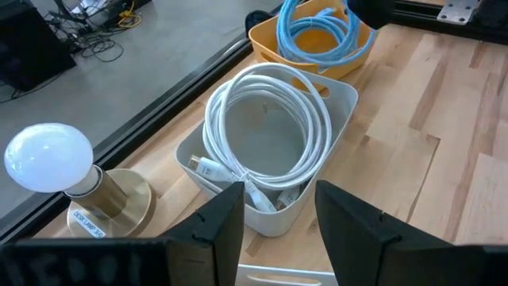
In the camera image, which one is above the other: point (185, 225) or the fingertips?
The fingertips.
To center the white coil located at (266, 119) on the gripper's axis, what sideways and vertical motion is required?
Right: 0.2 inches, down: 1.7 inches.
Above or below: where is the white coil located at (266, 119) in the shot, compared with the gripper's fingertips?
Above.
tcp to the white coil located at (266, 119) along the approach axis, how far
Around 11.3 inches.
